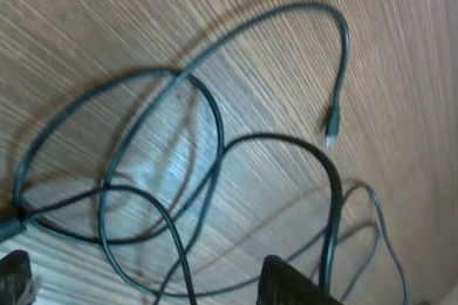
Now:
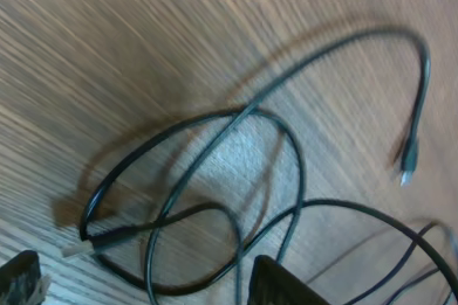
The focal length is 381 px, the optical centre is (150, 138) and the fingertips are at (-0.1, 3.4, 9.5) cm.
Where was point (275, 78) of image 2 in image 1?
[211, 45]
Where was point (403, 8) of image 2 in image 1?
out of view
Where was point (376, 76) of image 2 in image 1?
[302, 48]
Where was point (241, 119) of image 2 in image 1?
[179, 83]
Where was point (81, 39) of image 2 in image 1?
[31, 6]
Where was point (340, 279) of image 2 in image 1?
[278, 236]
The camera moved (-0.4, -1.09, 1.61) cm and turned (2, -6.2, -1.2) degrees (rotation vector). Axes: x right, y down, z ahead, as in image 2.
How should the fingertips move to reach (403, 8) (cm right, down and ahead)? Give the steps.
Same point in image 1: out of view, so can't triangulate
Depth by eye ≈ 18.5 cm
Right of the camera = (x − centre x) × depth ÷ focal length = (403 − 150) × 18.5 ÷ 381 = 12.3 cm
Down from the camera = (y − centre y) × depth ÷ focal length = (8 − 138) × 18.5 ÷ 381 = -6.3 cm
Offset = (right, down, depth) − fingertips = (12.3, -6.3, 18.5) − (-0.1, 3.4, 9.5) = (12.4, -9.7, 9.0) cm
Would closing now pinch that exact spot? no
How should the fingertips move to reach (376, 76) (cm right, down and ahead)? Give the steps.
Same point in image 1: (302, 48)
Lens distortion: small
With the camera's turn undone = (302, 48) rotated by (-2, 6.2, 1.2) degrees = (353, 61)
Parallax in x = 353 − 376 = -23 px
Pixels from centre = 353 − 150 = 203 px
Depth = (focal length × move right − pixels from centre × move ahead) ÷ parallax = (381 × (-0.4) − 203 × 1.61) ÷ (-23) = (-152.4 − 326.83) ÷ (-23) = -479.23 ÷ (-23) = 20.8 cm
Right of the camera ≈ 12.5 cm
Down from the camera ≈ -3.5 cm
Offset = (right, down, depth) − fingertips = (12.5, -3.5, 20.8) − (-0.1, 3.4, 9.5) = (12.6, -6.9, 11.3) cm
Would closing now pinch that exact spot? no
